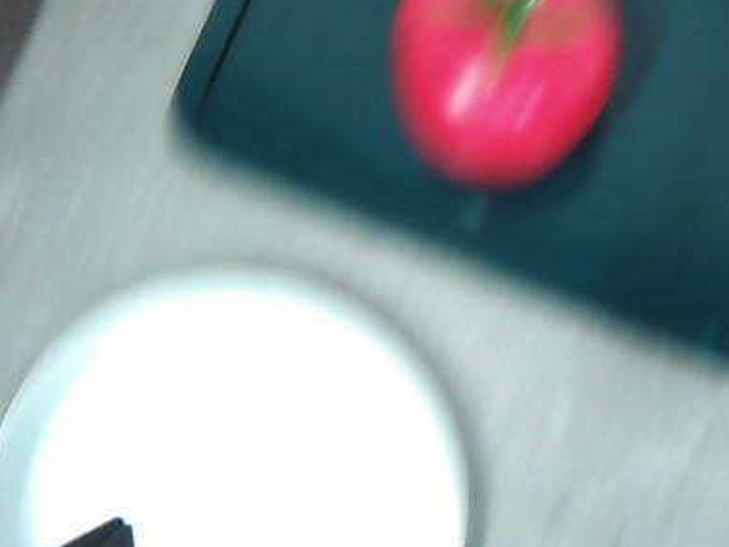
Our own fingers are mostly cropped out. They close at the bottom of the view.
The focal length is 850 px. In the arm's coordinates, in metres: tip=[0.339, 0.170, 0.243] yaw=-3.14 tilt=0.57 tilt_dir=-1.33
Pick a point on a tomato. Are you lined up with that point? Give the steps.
Tomato: at (507, 18)
Going straight down, the gripper lands at: (529, 515)
Offset right in the image: about -0.003 m
Offset up in the image: about 0.161 m
Image right, in the arm's axes = (cos(yaw), sin(yaw)) = (cos(-3.14), sin(-3.14)) = (-1.000, -0.002)
Image up, in the arm's axes = (-sin(yaw), cos(yaw)) = (0.002, -1.000)
Move = offset right * image right + offset up * image up = -0.003 * (-1.000, -0.002) + 0.161 * (0.002, -1.000) = (0.003, -0.161) m
Target = tip + move = (0.339, 0.170) + (0.003, -0.161) = (0.342, 0.009) m
Length of the move = sqrt(0.003^2 + (-0.161)^2) = 0.161 m
Lined up (within 0.02 m)? 0.161 >= 0.02, so no
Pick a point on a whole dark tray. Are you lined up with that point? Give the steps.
Whole dark tray: at (693, 221)
Going straight down, the gripper lands at: (529, 515)
Offset right in the image: about 0.064 m
Offset up in the image: about 0.113 m
Image right, in the arm's axes = (cos(yaw), sin(yaw)) = (cos(-3.14), sin(-3.14)) = (-1.000, -0.002)
Image up, in the arm's axes = (-sin(yaw), cos(yaw)) = (0.002, -1.000)
Move = offset right * image right + offset up * image up = 0.064 * (-1.000, -0.002) + 0.113 * (0.002, -1.000) = (-0.064, -0.113) m
Target = tip + move = (0.339, 0.170) + (-0.064, -0.113) = (0.275, 0.057) m
Length of the move = sqrt((-0.064)^2 + (-0.113)^2) = 0.130 m
Lined up (within 0.02 m)? 0.130 >= 0.02, so no
